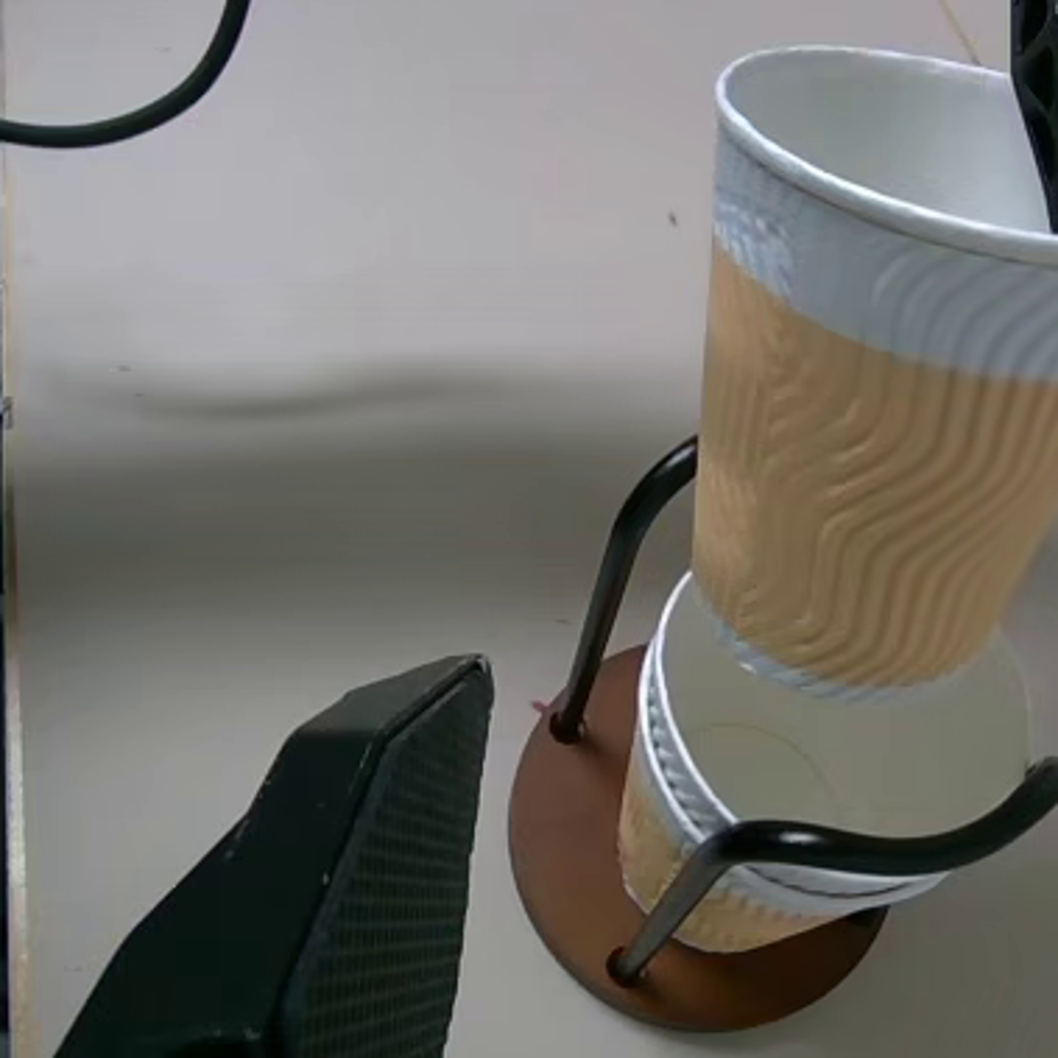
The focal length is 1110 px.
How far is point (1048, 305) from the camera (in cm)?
13.0
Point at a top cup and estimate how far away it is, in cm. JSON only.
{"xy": [919, 353], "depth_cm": 13.8}
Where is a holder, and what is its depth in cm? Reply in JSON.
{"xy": [559, 852], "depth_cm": 28.5}
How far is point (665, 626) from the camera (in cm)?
21.0
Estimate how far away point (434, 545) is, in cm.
32.6
